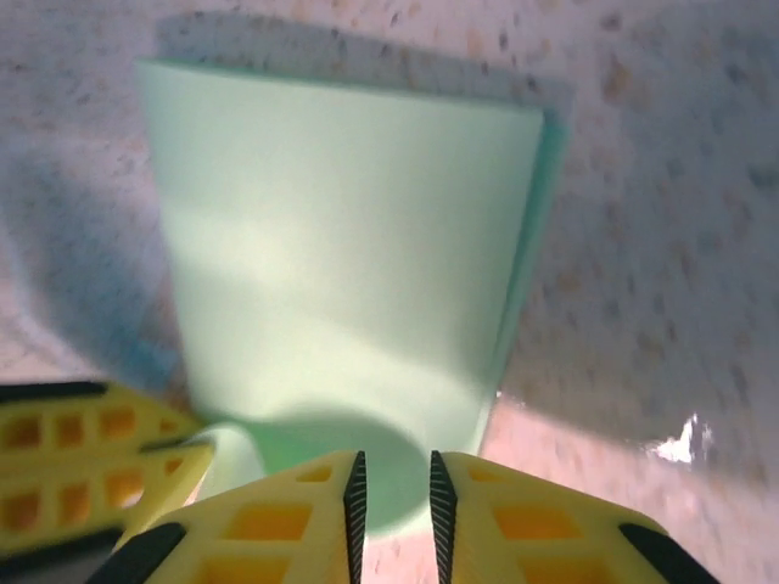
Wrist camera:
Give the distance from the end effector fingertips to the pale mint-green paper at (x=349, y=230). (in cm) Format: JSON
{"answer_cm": 5.1}

